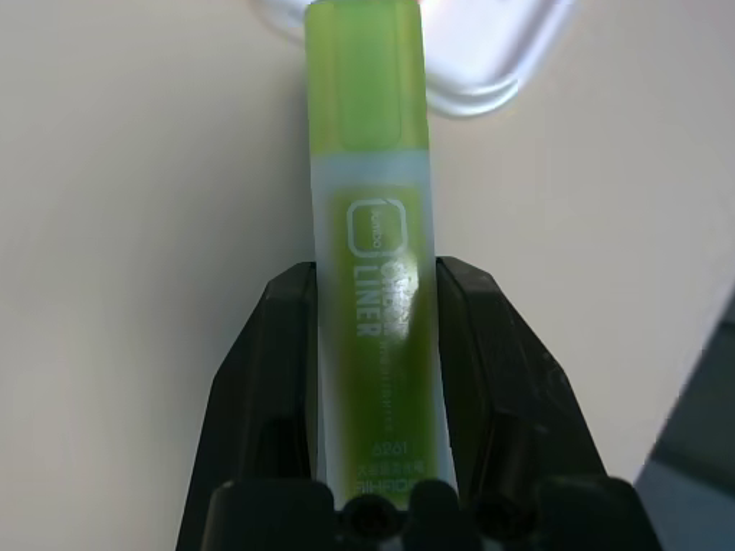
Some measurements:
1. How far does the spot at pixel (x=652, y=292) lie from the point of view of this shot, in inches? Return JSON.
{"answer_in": 6.2}
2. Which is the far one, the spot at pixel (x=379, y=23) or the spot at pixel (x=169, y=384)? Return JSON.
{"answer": "spot at pixel (x=169, y=384)"}
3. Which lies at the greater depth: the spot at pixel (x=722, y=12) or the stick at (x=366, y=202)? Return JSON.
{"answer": "spot at pixel (x=722, y=12)"}
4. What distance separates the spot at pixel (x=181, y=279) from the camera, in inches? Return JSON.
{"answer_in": 6.1}
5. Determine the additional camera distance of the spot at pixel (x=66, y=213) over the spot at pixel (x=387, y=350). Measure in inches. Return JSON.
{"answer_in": 1.7}
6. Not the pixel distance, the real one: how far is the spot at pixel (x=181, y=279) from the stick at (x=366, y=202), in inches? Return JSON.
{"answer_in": 2.7}
